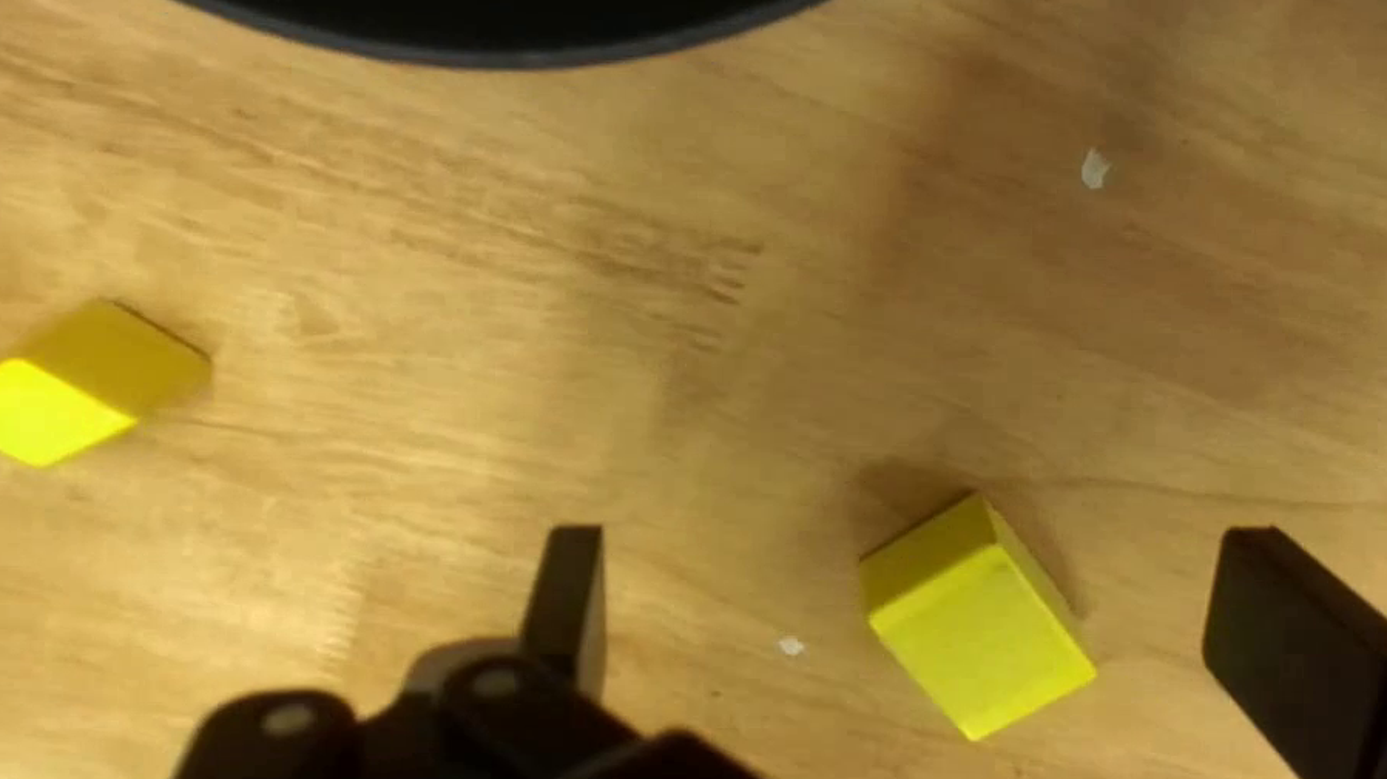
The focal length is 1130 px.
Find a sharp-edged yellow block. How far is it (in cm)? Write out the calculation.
Pixel: (982, 630)
Opposite edges: (912, 527), (1031, 713)
Span in pixels = √((1031 - 912)² + (713 - 527)²) = 221 px
True span ≈ 4.1 cm
Distance = focal length · true span / span in pixels = 1130 · 4.1 / 221 = 21.0 cm
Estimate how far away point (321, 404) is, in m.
0.211
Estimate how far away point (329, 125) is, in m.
0.187
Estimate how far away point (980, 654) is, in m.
0.206
